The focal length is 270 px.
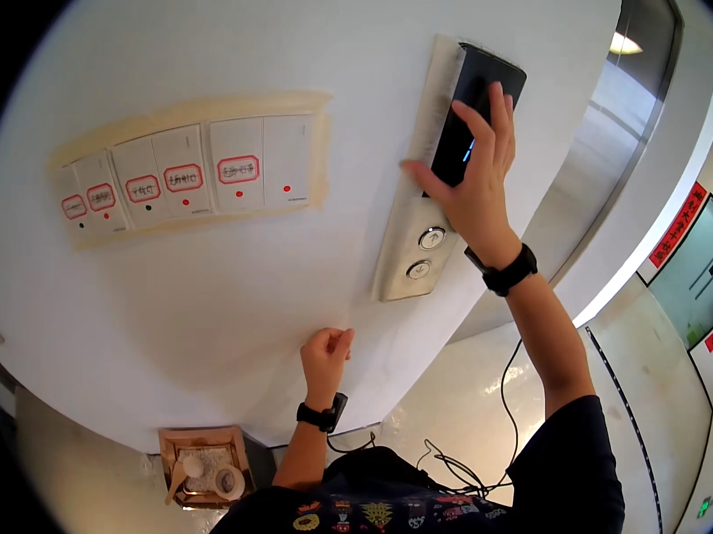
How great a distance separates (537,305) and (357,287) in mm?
222

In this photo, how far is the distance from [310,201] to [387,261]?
131mm

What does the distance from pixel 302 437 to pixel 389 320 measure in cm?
24.3

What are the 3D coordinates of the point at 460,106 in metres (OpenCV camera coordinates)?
(0.078, -0.127, 0.176)

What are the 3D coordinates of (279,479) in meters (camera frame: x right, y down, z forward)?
(-0.125, 0.312, 0.302)

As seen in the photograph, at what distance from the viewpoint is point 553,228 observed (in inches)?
49.29

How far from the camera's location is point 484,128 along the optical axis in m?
0.177

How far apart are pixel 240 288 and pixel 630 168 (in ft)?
6.145

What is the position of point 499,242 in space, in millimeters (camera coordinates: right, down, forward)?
(131, -23, 226)

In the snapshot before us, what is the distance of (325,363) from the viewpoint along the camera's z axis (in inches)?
14.49

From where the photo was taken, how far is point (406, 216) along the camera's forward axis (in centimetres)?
27.8

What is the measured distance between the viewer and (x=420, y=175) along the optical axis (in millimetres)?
234

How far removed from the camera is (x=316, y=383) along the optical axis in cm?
36.2

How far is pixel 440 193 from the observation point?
9.06 inches

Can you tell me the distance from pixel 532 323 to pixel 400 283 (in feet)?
0.590

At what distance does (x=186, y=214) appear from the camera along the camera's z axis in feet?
0.650

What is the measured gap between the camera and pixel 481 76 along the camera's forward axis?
186mm

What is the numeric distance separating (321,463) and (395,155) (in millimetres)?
420
